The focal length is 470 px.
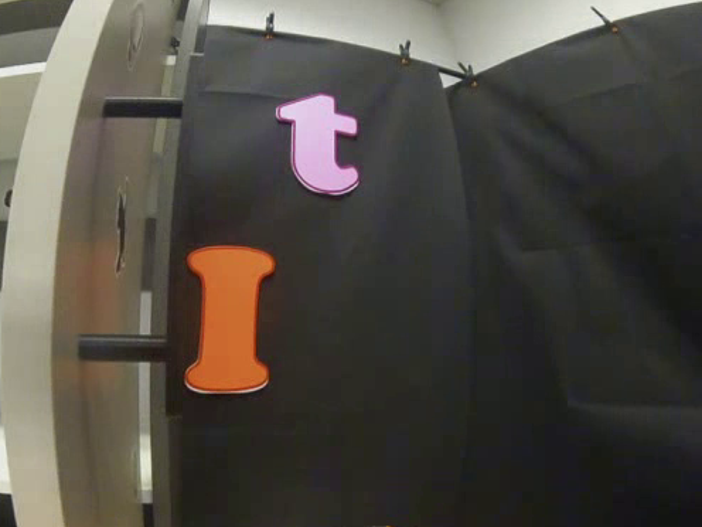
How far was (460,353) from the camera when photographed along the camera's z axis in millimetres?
1057

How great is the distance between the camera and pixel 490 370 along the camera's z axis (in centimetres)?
103.1

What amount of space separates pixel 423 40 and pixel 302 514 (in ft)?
5.32

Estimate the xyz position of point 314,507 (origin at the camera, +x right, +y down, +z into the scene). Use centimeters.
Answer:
(-5.8, 59.7, 84.7)

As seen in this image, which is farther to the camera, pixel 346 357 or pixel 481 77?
pixel 481 77

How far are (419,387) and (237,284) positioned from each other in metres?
0.49

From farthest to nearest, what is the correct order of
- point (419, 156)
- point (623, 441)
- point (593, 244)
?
point (419, 156) > point (593, 244) > point (623, 441)

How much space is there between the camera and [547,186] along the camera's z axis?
3.292 feet

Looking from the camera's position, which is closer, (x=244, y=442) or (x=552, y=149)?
(x=244, y=442)

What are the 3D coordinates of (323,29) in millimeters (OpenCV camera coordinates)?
(-34, -807, 1190)

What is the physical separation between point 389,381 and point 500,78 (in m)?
1.00

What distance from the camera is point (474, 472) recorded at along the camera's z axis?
972 millimetres

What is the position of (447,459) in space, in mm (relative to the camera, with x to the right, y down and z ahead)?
(258, 521, 990)

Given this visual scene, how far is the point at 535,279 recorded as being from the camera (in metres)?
0.99

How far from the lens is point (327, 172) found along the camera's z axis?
1.03 metres

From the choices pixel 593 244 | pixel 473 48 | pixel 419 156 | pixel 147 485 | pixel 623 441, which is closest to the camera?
pixel 147 485

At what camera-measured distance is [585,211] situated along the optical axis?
91.0 centimetres

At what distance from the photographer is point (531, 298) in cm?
99.1

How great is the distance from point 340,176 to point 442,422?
0.69 m

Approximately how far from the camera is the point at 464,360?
105.9 centimetres

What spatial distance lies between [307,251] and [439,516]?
2.623ft

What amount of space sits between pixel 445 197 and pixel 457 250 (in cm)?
15.5

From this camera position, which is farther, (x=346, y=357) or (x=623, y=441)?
(x=346, y=357)
